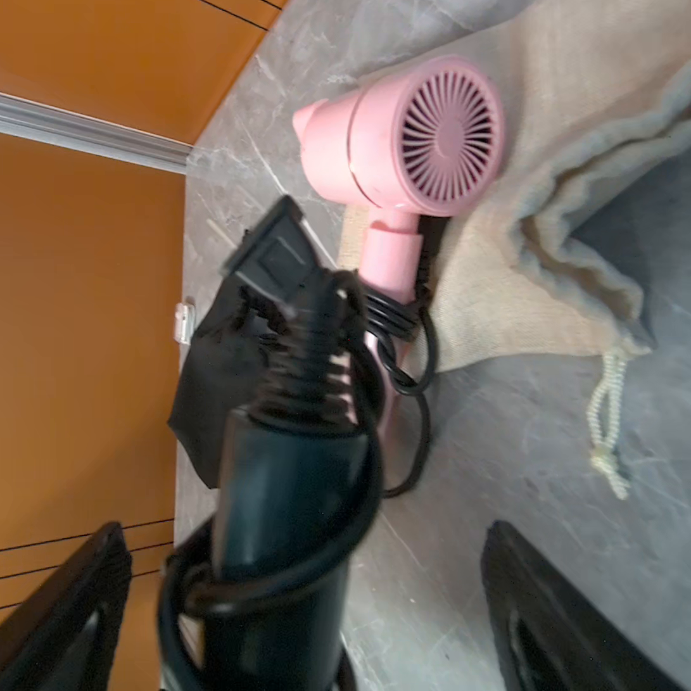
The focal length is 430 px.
does the gripper need to shift left to line up with the flat beige bag at [566, 194] -> No
To get my fingers lined up with the teal dryer at [287, 597], which way and how far do I move sideways? -> Left 0.4 centimeters
How much more must the gripper move forward for its fingers to be level with the flat beige bag at [566, 194]? -> 7.8 centimeters
